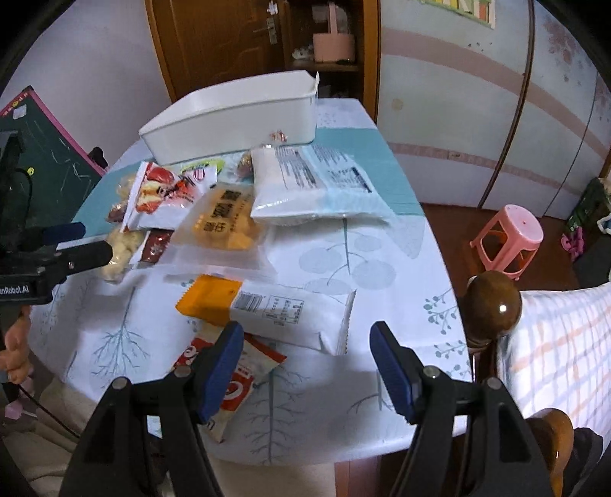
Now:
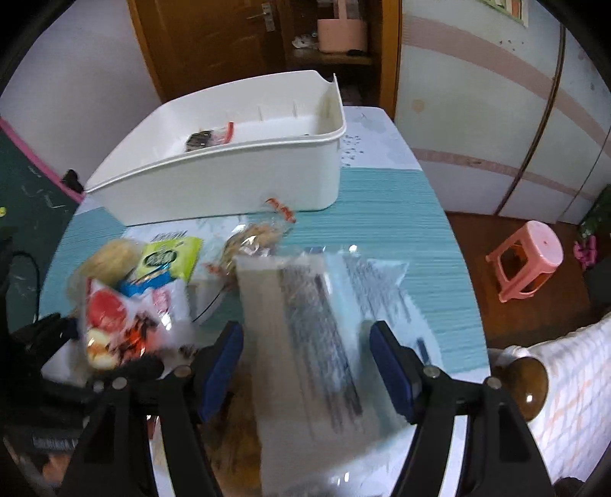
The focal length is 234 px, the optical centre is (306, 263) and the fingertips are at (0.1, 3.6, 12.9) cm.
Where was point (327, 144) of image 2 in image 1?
[304, 99]
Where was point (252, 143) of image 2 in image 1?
[255, 101]
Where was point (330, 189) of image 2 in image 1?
[309, 129]
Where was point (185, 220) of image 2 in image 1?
[211, 156]
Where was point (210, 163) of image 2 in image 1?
[228, 113]
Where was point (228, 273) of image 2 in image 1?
[244, 164]
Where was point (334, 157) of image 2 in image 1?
[309, 108]
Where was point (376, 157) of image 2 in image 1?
[343, 123]
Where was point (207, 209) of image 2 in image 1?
[227, 146]
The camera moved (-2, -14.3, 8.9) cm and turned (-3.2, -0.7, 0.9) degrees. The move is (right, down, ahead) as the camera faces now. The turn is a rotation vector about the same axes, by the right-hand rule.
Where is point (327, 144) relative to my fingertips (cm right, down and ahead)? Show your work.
Match in image 1: (304, 99)
Lens distortion: too large to triangulate
Depth by eye ≈ 14.9 cm
Right of the camera ≈ 1.5 cm
Down from the camera ≈ -8.3 cm
Offset = (right, down, depth) - fingertips = (1.5, -8.3, 14.9) - (0.1, 3.6, 12.9) = (1.4, -11.9, 2.0) cm
If I closed now, would that point be between the fingertips? no
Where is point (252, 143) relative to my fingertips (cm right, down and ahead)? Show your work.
Match in image 1: (255, 101)
Lens distortion: too large to triangulate
Depth by eye ≈ 14.9 cm
Right of the camera ≈ -3.9 cm
Down from the camera ≈ -8.6 cm
Offset = (right, down, depth) - fingertips = (-3.9, -8.6, 14.9) - (0.1, 3.6, 12.9) = (-4.0, -12.2, 2.0) cm
If I closed now, would that point be between the fingertips? no
